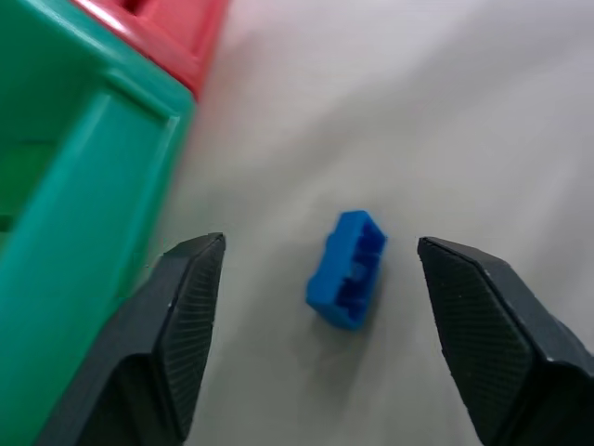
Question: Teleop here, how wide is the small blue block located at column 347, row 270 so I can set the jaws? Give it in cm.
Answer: 1.8 cm

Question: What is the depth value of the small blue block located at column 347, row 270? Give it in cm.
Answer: 10.5 cm

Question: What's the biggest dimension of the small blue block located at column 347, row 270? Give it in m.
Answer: 0.036 m

